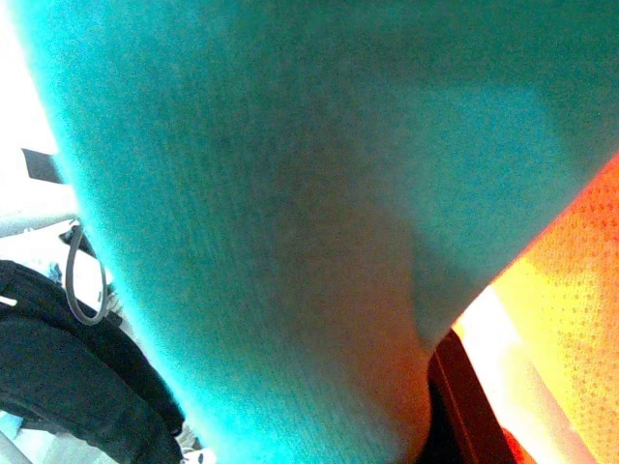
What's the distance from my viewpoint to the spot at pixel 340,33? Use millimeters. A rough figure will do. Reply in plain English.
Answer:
Close to 47 millimetres.
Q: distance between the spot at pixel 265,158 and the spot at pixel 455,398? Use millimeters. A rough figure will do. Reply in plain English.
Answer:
Just about 48 millimetres.
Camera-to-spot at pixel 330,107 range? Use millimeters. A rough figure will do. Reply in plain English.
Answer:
Around 49 millimetres.
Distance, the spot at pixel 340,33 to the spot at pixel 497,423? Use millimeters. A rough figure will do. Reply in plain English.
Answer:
It's about 63 millimetres.
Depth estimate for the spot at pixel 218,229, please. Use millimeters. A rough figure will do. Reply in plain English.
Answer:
Somewhere near 49 millimetres.
